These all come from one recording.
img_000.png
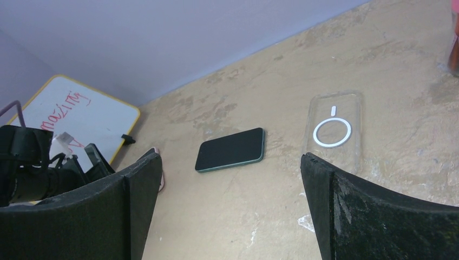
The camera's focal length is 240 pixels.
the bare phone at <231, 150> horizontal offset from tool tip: left: 0.3cm
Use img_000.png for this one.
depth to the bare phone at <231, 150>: 44.1cm
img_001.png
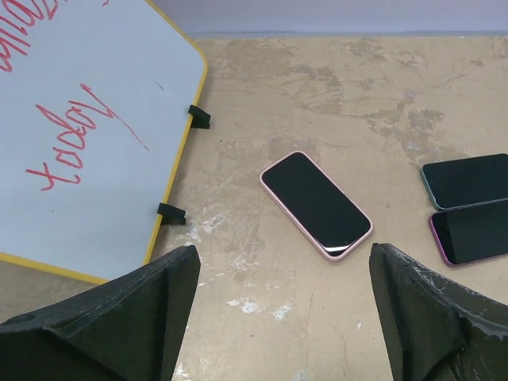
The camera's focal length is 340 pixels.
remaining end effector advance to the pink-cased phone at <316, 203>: 19.9cm
